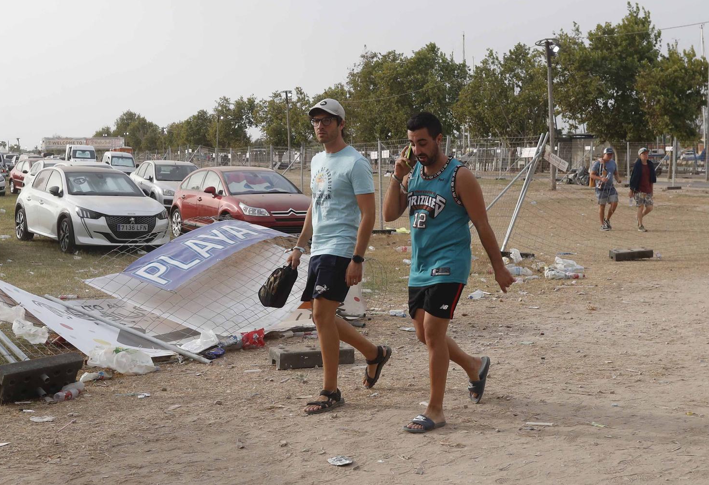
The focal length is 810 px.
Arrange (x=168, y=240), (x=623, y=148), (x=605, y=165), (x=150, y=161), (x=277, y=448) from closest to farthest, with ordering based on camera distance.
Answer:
(x=277, y=448) < (x=168, y=240) < (x=605, y=165) < (x=150, y=161) < (x=623, y=148)

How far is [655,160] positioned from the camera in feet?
146

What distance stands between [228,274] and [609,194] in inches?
430

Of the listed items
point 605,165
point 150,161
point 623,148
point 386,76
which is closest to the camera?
point 605,165

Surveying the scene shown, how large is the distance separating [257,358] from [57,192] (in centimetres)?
812

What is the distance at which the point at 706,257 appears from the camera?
12899 mm

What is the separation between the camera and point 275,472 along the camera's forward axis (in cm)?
403

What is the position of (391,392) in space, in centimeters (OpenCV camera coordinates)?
(25, 101, 548)

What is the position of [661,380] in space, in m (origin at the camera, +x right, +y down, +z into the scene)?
(2.13, 0.96, 5.75)

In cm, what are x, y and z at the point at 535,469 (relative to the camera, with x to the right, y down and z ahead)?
(87, 110, 398)

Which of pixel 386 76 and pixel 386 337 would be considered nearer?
pixel 386 337

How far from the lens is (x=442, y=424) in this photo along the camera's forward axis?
4.66 meters

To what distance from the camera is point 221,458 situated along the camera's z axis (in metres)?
4.23

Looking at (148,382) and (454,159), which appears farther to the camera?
(148,382)

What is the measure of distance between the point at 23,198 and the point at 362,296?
8.54m

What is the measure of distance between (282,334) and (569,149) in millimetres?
40621

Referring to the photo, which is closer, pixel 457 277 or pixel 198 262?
pixel 457 277

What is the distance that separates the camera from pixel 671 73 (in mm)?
39561

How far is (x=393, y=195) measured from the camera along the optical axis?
4901 millimetres

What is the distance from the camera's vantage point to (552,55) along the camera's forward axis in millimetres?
32599

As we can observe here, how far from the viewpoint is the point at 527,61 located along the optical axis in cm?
4883

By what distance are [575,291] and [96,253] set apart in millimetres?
7442

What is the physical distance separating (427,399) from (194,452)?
1.66 m
